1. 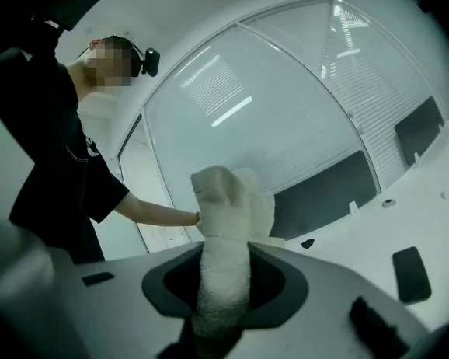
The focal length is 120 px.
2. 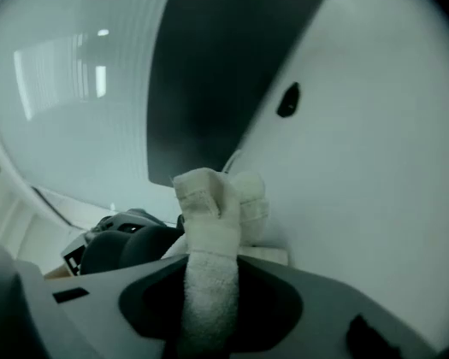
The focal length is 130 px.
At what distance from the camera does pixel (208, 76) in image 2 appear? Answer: That's 22.2 centimetres.
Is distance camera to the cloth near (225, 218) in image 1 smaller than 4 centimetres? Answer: No.
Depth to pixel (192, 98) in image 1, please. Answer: That's 73.4 centimetres.
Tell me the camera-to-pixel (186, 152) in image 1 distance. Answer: The camera is 77.9 centimetres from pixel (186, 152) in image 1.
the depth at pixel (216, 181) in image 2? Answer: That's 10.3 centimetres.
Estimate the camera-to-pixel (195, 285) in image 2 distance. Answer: That's 7.3 centimetres.
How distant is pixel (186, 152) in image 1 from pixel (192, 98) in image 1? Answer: They're about 39.9 centimetres apart.
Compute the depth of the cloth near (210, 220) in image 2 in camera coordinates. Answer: 9.5 centimetres.
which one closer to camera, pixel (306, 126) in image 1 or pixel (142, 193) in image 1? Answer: Pixel (306, 126) in image 1 sits closer.
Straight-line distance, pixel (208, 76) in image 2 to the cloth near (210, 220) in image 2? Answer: My estimate is 27.0 centimetres.
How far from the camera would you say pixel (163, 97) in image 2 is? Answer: Looks like 24.1 centimetres.
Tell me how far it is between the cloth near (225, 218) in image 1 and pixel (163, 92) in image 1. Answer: The distance is about 123.3 centimetres.
